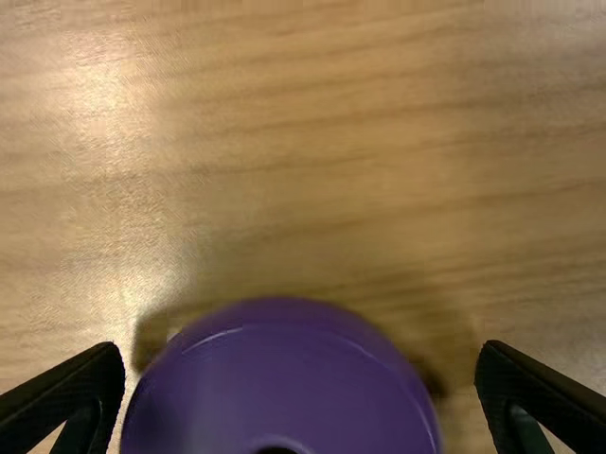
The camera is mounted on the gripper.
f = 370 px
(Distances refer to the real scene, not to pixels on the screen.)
[request] Can you measure point (265, 66) to point (540, 48)? Roughly is fine.
[reply] 7 cm
[request] please estimate depth for point (265, 66)
Roughly is fine.
[reply] 10 cm
[request] Determine whether point (312, 96) is located at a distance greater than 4 cm from the camera. Reply YES or NO.
[reply] YES
[request] Camera-to-point (540, 48) range? Roughly is fine.
[reply] 9 cm
[request] How far does point (432, 370) lie from the point of view of this shot? Roughly is fine.
[reply] 10 cm
[request] Estimate the camera's range to point (505, 45). Roughly is fine.
[reply] 9 cm
[request] What's the depth to point (137, 40)? Roughly is fine.
[reply] 10 cm
